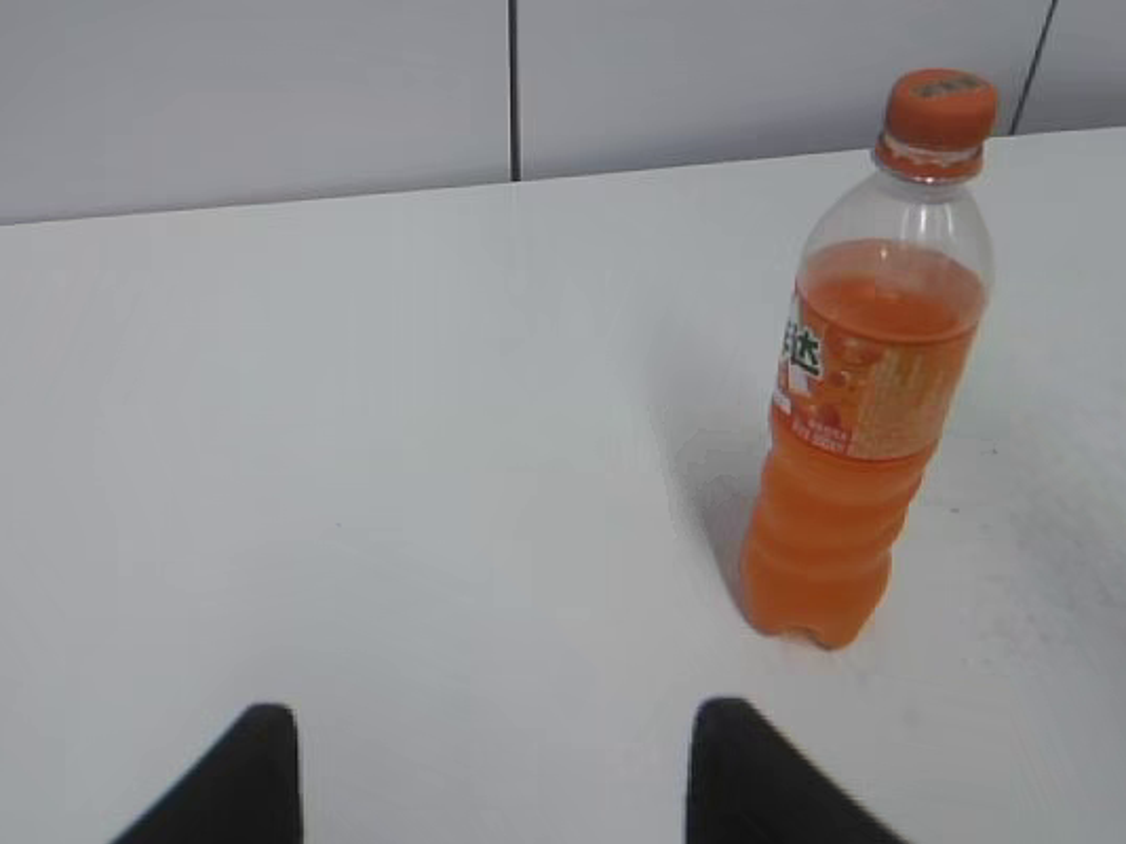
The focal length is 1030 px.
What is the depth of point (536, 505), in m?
0.496
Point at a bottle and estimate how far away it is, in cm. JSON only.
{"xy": [861, 404], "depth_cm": 34.8}
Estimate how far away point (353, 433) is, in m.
0.541
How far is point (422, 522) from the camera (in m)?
0.491
